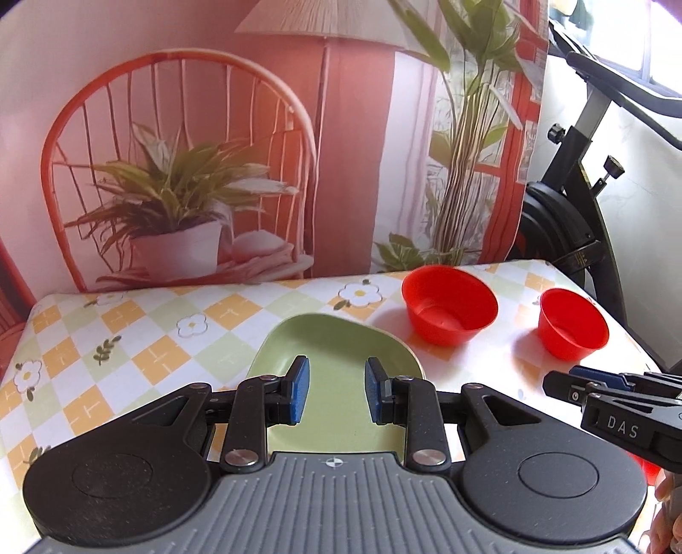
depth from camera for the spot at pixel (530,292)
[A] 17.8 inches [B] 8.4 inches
A
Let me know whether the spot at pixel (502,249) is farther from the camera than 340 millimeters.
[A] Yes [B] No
A
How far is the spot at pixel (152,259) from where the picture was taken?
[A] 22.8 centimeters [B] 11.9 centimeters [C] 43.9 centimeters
C
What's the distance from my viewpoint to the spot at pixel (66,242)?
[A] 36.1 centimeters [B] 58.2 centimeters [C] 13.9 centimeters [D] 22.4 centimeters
A
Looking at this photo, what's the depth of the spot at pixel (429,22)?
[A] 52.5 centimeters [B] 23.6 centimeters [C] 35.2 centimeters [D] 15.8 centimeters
C
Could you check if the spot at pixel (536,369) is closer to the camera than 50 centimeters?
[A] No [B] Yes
B
